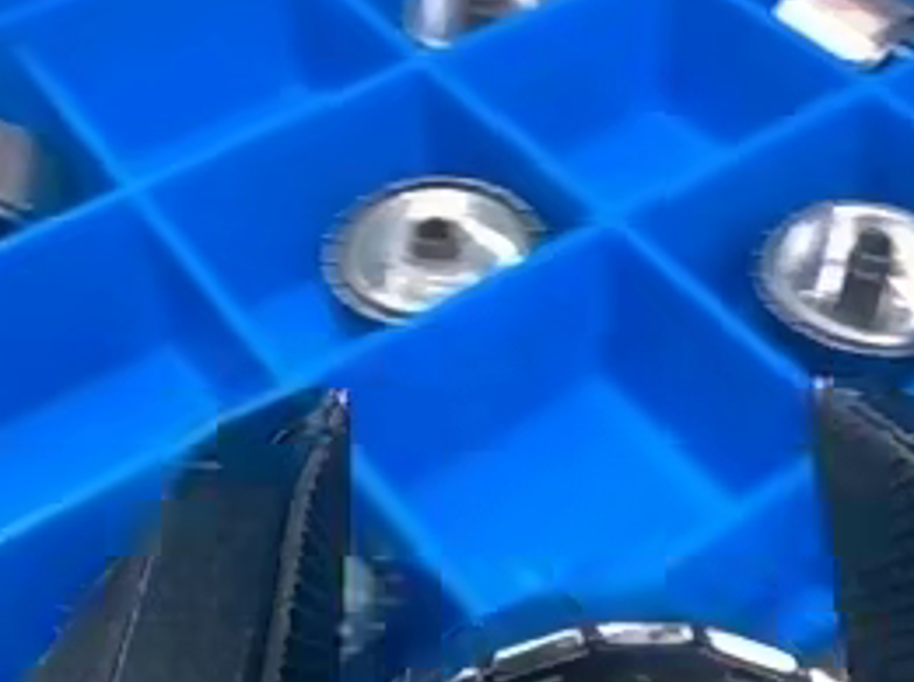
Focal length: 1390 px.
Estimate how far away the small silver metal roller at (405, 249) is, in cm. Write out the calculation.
Real size ≈ 3.3 cm
Edges: (330, 287), (511, 196)
Apparent size = √((511 - 330)² + (287 - 196)²) = 203 px
Depth = focal length × real size / apparent size = 1390 × 3.3 / 203 = 22.6 cm
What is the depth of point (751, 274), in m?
0.23
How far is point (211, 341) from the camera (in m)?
0.22
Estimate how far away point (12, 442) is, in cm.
22.4
